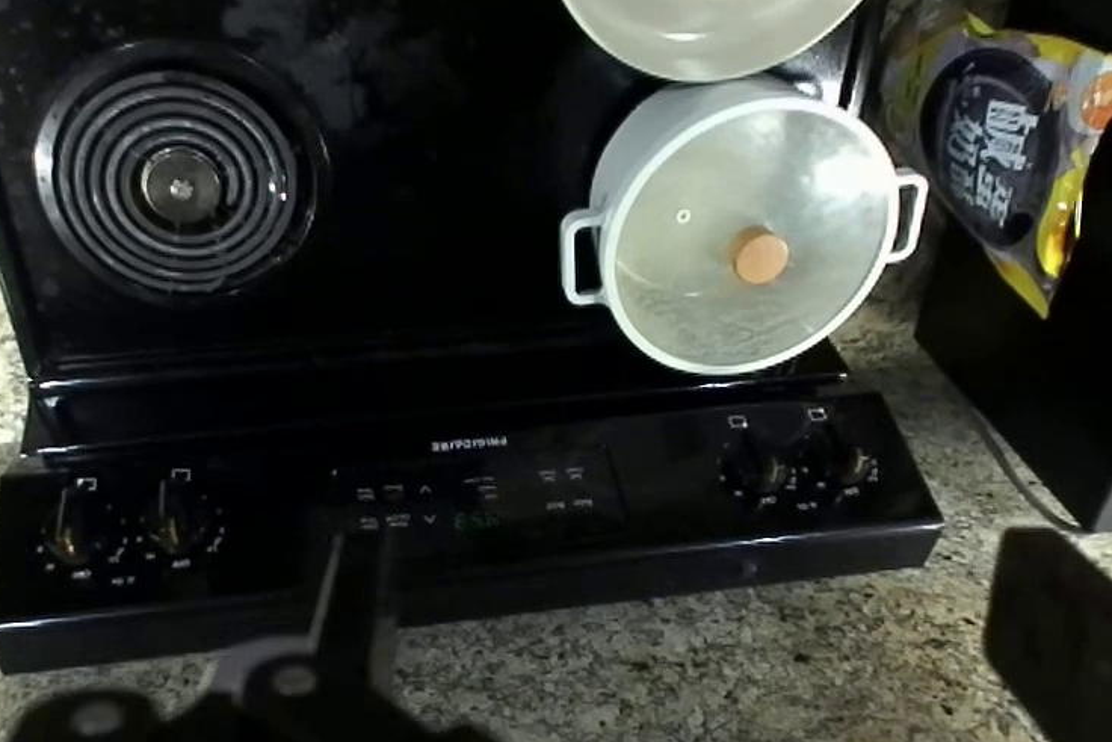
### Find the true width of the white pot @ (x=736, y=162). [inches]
9.5

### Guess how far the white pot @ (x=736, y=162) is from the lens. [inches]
33.9

